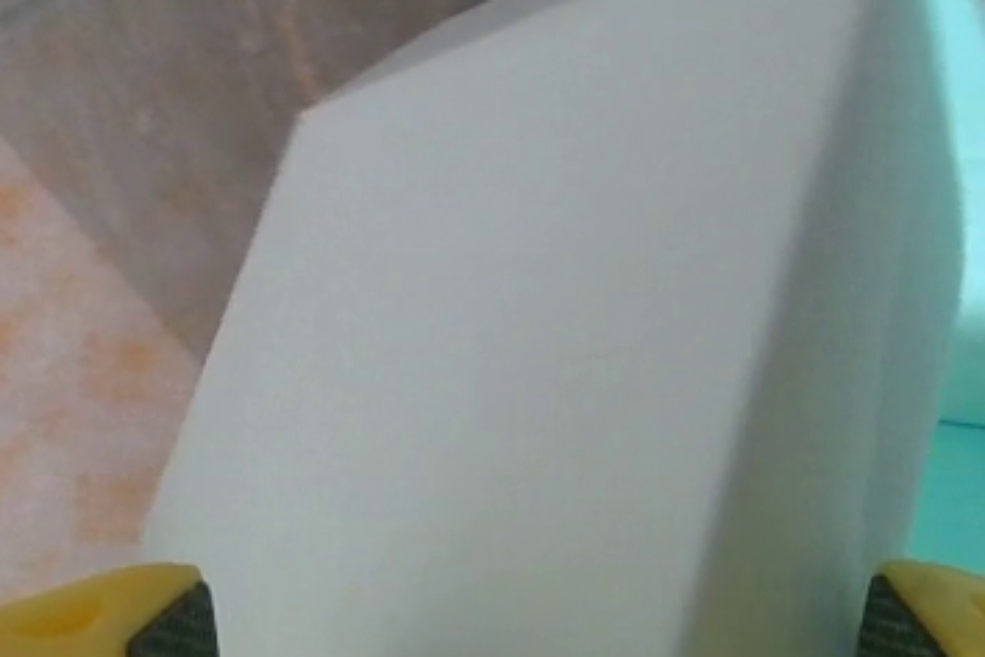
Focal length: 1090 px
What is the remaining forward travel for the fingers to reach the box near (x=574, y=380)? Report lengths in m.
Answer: 0.016
